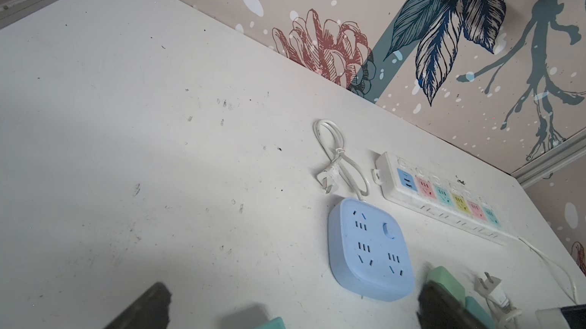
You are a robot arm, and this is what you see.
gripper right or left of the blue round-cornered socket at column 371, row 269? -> left
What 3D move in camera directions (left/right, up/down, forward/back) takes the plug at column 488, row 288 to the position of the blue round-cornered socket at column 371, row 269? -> left by 19.3 cm, up by 6.6 cm, back by 9.2 cm
